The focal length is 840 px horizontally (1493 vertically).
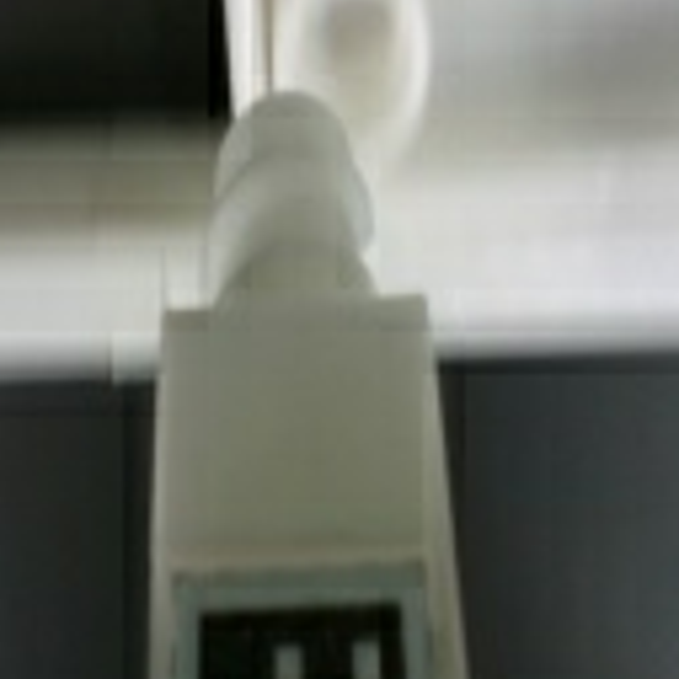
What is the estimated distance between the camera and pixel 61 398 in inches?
9.69

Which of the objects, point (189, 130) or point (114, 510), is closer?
point (189, 130)

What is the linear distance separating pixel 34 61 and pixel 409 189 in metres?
0.09

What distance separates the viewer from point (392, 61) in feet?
0.61

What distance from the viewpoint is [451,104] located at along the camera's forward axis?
8.43 inches

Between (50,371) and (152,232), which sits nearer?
(152,232)

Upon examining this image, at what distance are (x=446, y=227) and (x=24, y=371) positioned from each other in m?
0.13

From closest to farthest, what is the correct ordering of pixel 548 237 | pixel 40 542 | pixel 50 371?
pixel 548 237 → pixel 50 371 → pixel 40 542

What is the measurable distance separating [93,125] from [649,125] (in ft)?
0.44

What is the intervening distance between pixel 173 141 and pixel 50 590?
0.12 metres

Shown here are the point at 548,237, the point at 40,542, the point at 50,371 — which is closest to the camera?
the point at 548,237

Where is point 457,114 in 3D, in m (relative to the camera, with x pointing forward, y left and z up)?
(0.213, -0.029, 0.031)

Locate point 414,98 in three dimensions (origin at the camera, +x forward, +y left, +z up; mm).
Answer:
(189, -16, 30)

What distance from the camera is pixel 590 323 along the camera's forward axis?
20.5cm

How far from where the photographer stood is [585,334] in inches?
8.12

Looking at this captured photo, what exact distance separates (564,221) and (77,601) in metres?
0.18

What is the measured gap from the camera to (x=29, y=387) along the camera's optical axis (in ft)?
0.80

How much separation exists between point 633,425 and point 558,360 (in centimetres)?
2.9

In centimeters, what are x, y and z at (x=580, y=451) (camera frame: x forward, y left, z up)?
(26.3, -7.2, -1.9)

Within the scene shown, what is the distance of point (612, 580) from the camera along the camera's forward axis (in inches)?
11.27

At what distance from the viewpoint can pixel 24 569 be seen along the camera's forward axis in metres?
0.28

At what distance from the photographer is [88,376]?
24.4cm

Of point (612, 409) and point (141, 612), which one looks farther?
point (141, 612)
